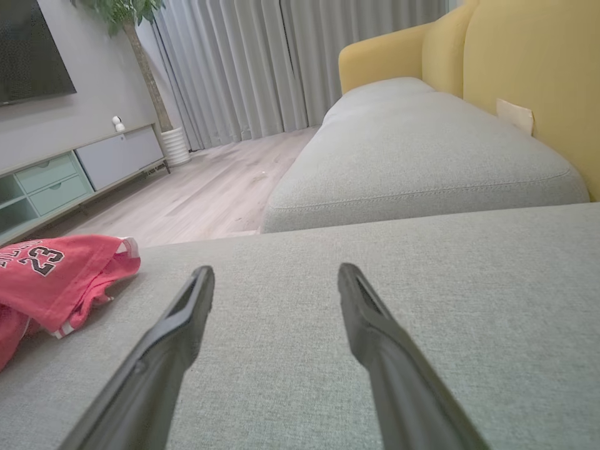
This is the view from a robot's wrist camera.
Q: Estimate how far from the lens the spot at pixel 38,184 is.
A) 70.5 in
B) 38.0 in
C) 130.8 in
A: A) 70.5 in
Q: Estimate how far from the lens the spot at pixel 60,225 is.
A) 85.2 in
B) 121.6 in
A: A) 85.2 in
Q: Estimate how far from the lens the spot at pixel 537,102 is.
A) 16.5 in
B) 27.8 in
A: B) 27.8 in
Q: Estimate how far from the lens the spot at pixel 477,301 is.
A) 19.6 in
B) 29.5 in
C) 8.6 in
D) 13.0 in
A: C) 8.6 in
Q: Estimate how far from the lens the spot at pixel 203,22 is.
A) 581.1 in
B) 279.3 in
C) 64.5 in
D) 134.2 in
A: D) 134.2 in
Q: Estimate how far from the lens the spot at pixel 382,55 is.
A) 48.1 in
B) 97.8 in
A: B) 97.8 in
